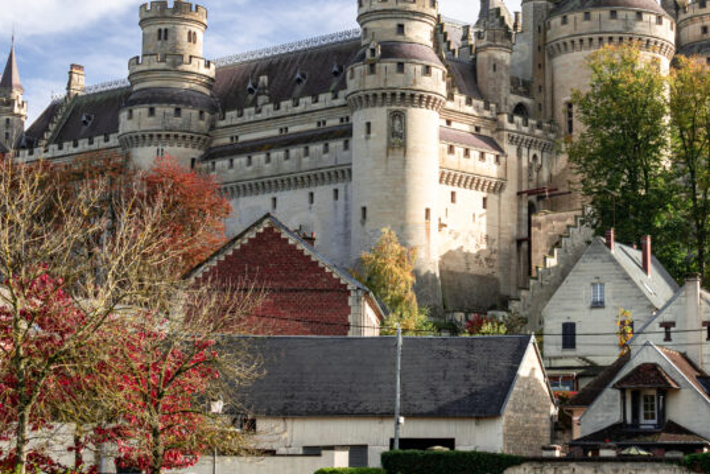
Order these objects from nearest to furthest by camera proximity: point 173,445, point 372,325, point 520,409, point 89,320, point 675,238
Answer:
point 89,320
point 173,445
point 520,409
point 372,325
point 675,238

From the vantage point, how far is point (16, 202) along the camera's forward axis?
27.9 m

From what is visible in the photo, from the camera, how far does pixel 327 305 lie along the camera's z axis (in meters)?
51.0

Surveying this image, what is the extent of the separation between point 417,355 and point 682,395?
29.8ft

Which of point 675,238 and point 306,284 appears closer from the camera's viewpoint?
point 306,284

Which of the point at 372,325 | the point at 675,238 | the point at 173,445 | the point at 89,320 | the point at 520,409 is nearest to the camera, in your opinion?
the point at 89,320

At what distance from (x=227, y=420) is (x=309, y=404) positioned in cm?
889

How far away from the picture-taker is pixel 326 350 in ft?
142

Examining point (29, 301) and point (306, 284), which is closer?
point (29, 301)

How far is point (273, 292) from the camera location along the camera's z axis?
2026 inches

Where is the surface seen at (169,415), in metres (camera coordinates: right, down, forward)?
(-3.71, 3.57, 29.75)

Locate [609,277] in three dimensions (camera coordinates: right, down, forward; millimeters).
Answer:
(10283, 1669, 58583)

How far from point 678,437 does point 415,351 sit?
28.9 feet

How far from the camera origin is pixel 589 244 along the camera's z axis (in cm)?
6506

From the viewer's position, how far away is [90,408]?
28291mm

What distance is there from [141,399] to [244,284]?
72.0 feet

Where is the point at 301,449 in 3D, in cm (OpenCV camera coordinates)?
(-150, 604, 4193)

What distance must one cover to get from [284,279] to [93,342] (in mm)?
25590

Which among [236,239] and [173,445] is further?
[236,239]

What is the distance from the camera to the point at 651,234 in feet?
232

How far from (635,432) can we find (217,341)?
52.2 ft

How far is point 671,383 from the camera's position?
45.0 m

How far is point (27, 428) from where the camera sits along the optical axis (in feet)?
83.8
